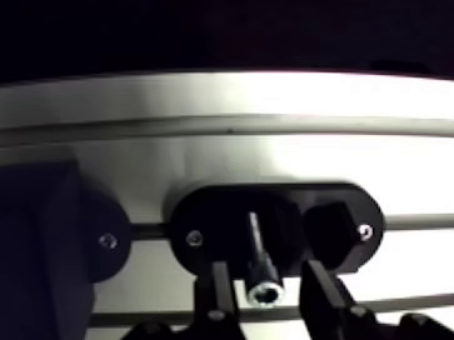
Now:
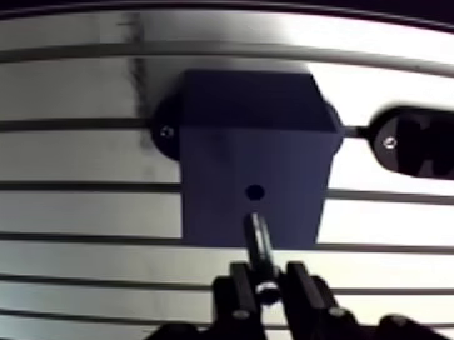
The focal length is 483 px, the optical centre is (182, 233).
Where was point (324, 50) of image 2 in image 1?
[93, 127]
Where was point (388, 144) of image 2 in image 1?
[192, 241]
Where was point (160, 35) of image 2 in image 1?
out of view
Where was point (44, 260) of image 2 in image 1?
out of view
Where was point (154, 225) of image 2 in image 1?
out of view
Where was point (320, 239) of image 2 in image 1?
out of view
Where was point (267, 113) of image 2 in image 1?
out of view
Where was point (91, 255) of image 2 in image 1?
out of view
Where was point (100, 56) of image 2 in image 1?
out of view
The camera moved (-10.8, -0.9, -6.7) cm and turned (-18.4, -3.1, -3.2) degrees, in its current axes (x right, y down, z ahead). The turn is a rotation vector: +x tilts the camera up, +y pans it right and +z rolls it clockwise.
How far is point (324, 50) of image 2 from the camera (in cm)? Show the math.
Match in image 1: (93, 127)
Lens distortion: too large to triangulate
Estimated depth ≈ 25.8 cm
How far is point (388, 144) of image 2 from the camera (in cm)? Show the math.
Match in image 1: (192, 241)
Lens distortion: too large to triangulate
Estimated depth ≈ 27.8 cm
